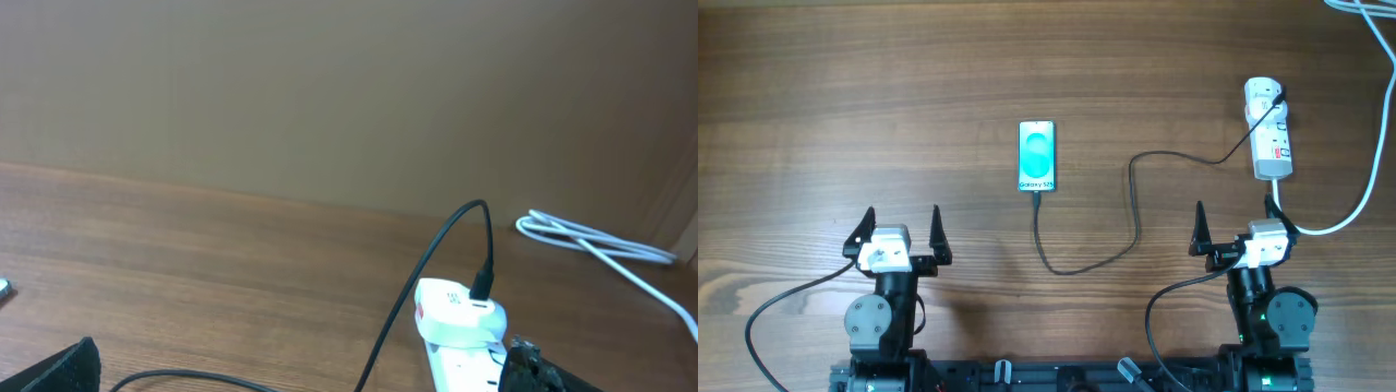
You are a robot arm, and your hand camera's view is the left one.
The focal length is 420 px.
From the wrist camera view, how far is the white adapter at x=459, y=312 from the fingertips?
Roughly 0.277 m.
